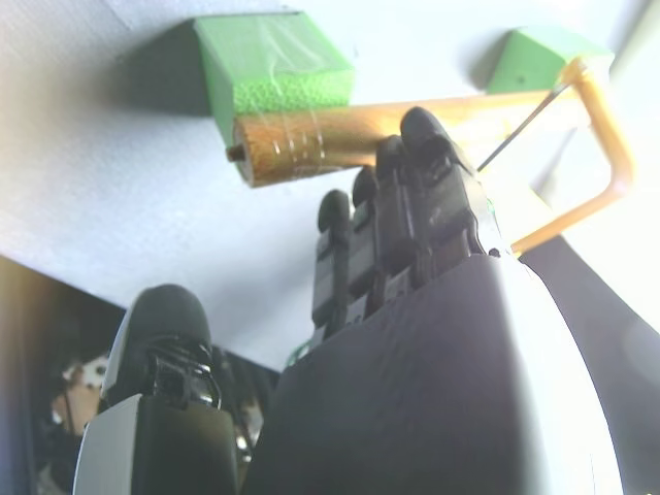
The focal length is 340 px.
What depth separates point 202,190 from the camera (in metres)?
0.226

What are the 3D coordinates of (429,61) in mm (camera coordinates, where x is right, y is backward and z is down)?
(51, -228, -136)

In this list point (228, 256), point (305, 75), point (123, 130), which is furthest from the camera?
point (228, 256)

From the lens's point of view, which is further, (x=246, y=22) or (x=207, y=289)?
(x=207, y=289)

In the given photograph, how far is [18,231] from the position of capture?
0.190m

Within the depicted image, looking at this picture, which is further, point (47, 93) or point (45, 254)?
point (45, 254)

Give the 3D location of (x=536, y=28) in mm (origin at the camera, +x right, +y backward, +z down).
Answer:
(132, -241, -169)

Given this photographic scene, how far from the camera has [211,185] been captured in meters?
0.226

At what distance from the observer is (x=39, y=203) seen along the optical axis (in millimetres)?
184

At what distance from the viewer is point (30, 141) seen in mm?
160

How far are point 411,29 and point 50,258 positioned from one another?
26.7 centimetres

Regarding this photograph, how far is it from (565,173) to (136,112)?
1.535 feet

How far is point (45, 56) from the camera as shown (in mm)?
140

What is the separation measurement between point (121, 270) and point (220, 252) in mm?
69

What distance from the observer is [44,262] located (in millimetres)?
212

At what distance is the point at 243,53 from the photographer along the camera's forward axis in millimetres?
129

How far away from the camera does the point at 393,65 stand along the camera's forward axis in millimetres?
218

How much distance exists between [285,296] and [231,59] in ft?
0.902

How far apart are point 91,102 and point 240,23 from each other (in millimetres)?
82

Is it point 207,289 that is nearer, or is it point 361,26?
point 361,26

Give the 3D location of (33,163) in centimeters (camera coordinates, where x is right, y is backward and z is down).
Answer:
(-16.2, -16.8, -5.1)

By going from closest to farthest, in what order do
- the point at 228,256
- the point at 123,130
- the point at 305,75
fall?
the point at 305,75, the point at 123,130, the point at 228,256

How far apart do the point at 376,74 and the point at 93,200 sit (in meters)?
0.189
